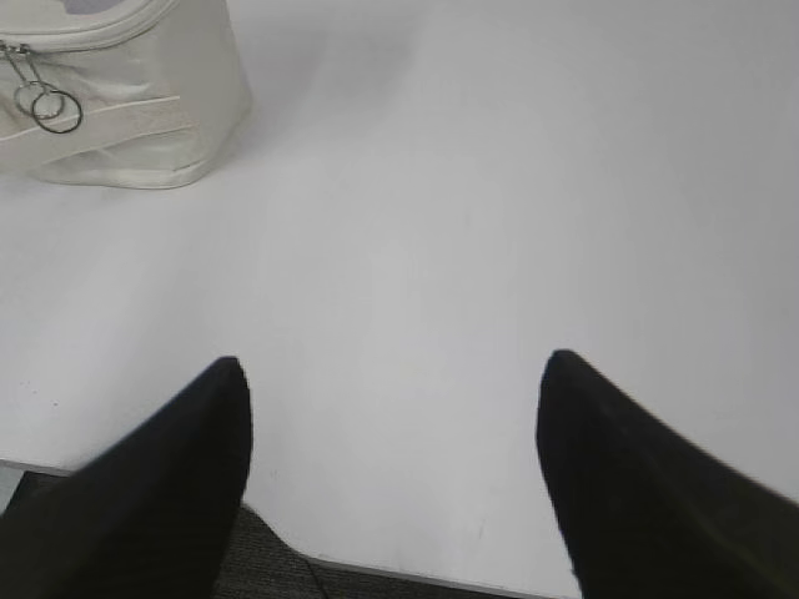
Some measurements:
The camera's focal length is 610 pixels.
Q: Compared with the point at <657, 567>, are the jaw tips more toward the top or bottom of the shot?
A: top
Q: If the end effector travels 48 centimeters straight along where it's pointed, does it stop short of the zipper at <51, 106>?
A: no
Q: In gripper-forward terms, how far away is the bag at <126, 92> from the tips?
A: 27.2 centimeters
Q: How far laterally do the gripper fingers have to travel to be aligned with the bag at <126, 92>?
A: 15.0 centimeters left
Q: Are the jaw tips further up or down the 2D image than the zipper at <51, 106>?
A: down
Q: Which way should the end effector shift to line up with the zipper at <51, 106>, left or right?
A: left
